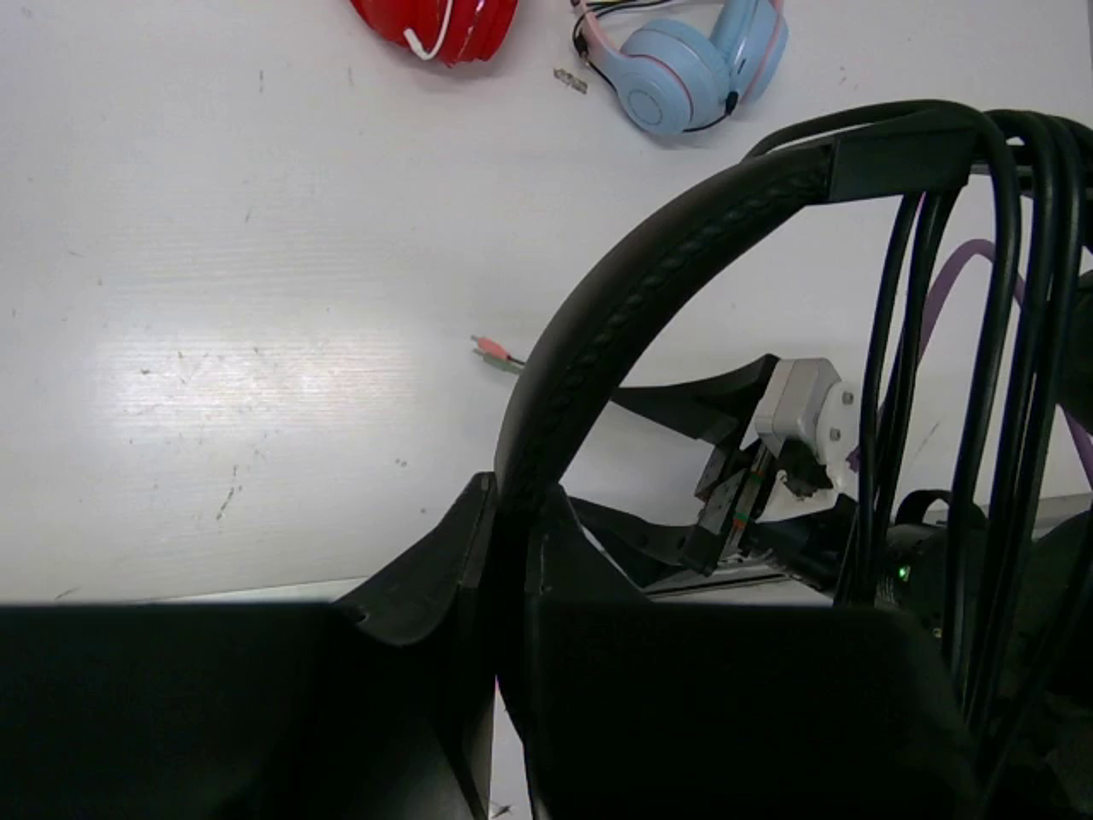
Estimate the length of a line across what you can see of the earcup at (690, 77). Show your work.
Real span: about 7.1 cm
Endpoints: (634, 77), (728, 77)
Span in pixels = 728 - 634 = 94 px
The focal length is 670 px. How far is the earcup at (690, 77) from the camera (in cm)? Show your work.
Depth = focal length * real span / span in pixels = 670 * 7.1 / 94 = 50.6 cm
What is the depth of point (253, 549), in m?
0.483
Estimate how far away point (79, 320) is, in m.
0.460
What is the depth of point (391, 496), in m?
0.507
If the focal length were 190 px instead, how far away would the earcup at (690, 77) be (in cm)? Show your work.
Depth = focal length * real span / span in pixels = 190 * 7.1 / 94 = 14.4 cm
